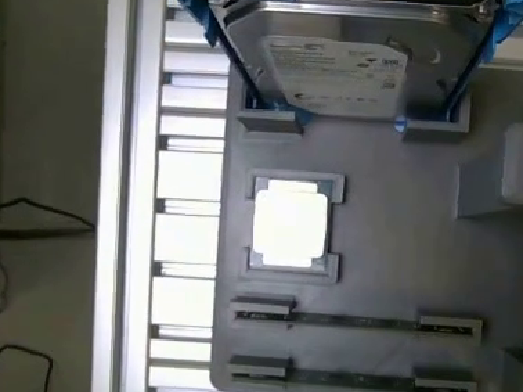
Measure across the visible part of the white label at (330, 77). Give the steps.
Real size ≈ 6.3 cm
Edge pixels: (268, 72), (405, 84)
Apparent size = √((405 - 268)² + (84 - 72)²) = 138 px
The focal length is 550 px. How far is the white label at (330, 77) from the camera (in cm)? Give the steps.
Distance from the camera = focal length × real size / apparent size = 550 × 6.3 / 138 = 25.1 cm
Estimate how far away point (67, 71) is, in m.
1.182
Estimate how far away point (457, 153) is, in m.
0.326
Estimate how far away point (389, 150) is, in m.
0.327
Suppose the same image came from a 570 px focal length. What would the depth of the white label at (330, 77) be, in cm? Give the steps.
Distance from the camera = focal length × real size / apparent size = 570 × 6.3 / 138 = 26.0 cm
